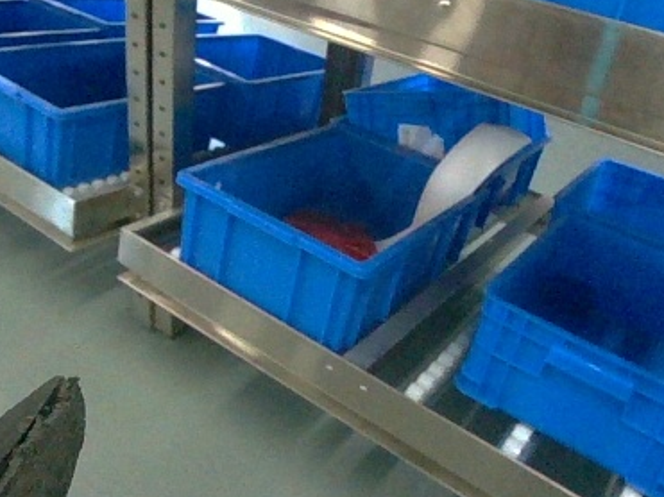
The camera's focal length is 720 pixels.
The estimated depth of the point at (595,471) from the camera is 101.3 cm.
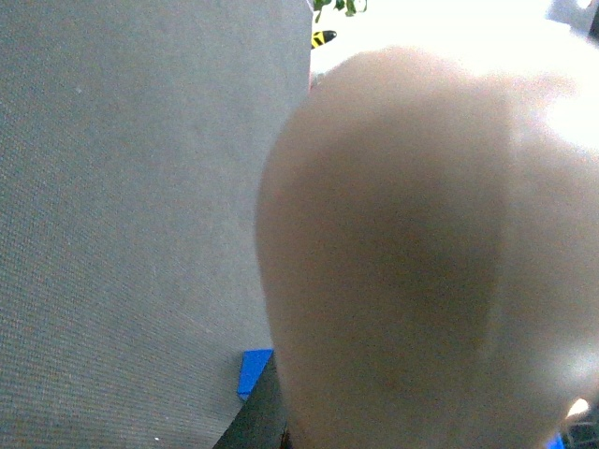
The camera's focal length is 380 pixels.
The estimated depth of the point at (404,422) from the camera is 5.5 cm.
